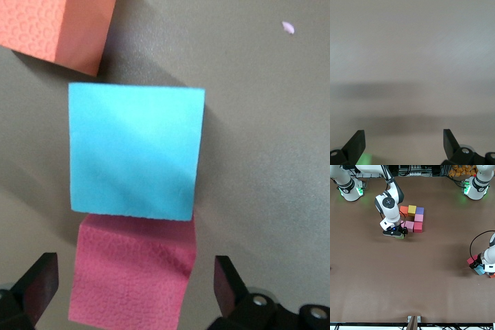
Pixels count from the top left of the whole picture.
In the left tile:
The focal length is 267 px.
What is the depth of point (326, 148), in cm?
16.9
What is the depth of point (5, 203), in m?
0.198
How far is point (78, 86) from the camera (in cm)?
11.4
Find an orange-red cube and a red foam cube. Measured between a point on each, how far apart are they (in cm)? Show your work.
Orange-red cube: at (27, 29), depth: about 10.8 cm
Red foam cube: at (132, 279), depth: about 13.5 cm
Gap in the image plane: about 12.0 cm
Depth gap = 13.5 - 10.8 = 2.7 cm
Total distance = sqrt(gap in the image plane^2 + depth gap^2) = sqrt(12.0^2 + 2.7^2) = 12.3 cm
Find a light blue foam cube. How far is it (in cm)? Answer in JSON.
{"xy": [132, 149], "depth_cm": 12.0}
